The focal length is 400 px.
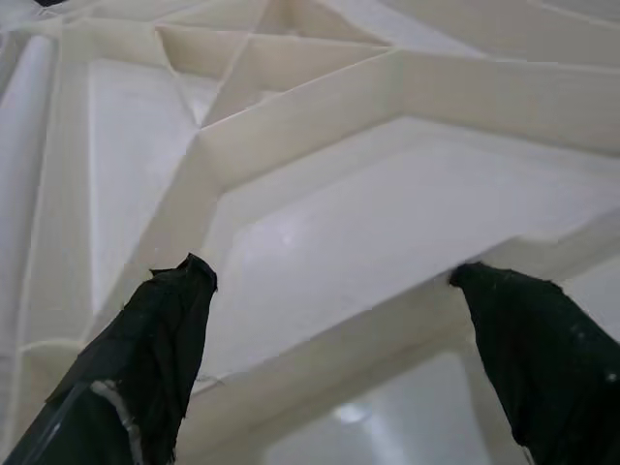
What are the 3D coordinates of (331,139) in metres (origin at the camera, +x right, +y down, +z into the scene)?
(0.008, -0.044, 0.189)

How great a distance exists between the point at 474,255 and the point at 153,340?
0.259 feet

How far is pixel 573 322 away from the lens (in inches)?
2.52

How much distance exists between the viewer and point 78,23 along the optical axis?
317 millimetres

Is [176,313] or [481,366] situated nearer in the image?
[176,313]

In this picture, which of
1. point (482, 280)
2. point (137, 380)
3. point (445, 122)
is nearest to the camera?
point (137, 380)

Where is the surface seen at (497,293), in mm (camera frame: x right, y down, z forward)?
(38, 13, 82)

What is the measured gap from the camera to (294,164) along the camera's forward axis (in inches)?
7.38

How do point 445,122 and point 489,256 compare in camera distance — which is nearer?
point 489,256

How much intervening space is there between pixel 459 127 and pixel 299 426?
5.54 inches

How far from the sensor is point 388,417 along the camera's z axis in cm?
11.0

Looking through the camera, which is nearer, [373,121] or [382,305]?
[382,305]

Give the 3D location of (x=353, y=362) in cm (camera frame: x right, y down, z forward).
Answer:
(1.1, 3.6, 10.8)

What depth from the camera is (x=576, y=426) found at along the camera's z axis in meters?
0.060

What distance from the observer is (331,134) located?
7.37 inches

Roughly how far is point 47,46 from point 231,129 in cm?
23.8

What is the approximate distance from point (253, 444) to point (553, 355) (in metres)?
0.083

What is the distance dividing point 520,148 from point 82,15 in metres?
0.346

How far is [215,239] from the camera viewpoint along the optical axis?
0.544 feet

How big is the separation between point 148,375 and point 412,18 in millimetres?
237

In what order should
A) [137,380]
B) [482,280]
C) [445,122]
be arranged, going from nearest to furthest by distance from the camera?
[137,380]
[482,280]
[445,122]

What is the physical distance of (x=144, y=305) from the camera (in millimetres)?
69

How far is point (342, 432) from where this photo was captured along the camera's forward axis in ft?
0.360
